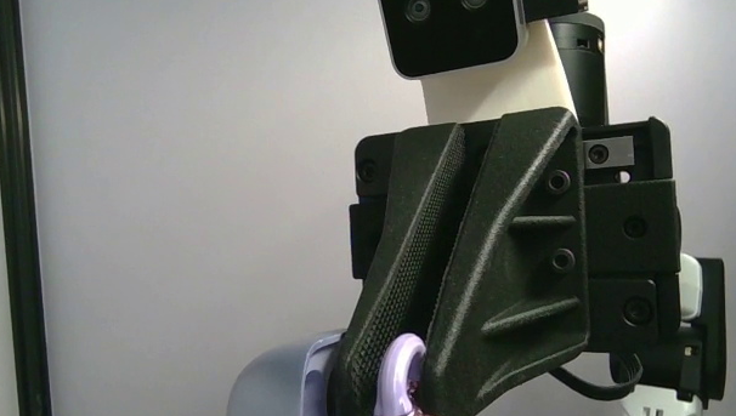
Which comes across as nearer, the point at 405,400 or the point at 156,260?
the point at 405,400

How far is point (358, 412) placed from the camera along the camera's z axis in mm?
97

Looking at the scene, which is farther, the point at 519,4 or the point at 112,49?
the point at 112,49

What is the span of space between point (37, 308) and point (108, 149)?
258 millimetres

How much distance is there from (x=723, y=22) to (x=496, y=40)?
2.127 ft

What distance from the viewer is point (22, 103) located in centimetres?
80.2

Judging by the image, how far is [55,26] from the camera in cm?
80.2

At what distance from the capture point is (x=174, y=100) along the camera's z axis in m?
0.77

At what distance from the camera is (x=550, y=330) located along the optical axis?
0.425ft

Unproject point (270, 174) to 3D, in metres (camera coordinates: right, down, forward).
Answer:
(-0.134, -0.046, 0.750)

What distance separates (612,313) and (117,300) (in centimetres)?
78.5

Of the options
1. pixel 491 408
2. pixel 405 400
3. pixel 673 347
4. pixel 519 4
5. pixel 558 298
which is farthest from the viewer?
pixel 491 408

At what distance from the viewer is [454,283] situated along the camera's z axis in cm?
10.6

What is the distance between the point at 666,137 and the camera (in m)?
0.16

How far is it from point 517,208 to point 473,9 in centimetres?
7.4

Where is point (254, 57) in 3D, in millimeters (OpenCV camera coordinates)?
(-155, -208, 753)

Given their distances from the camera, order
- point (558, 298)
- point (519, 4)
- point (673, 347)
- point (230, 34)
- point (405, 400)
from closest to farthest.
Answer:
point (405, 400)
point (558, 298)
point (519, 4)
point (673, 347)
point (230, 34)

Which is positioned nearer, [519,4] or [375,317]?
[375,317]

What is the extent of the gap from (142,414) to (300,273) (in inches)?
12.67

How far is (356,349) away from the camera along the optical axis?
0.333 ft

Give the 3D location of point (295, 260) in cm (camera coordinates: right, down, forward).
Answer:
(-9.9, 7.3, 74.3)

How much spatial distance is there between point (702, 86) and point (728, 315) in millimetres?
294

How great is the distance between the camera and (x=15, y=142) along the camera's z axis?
793mm
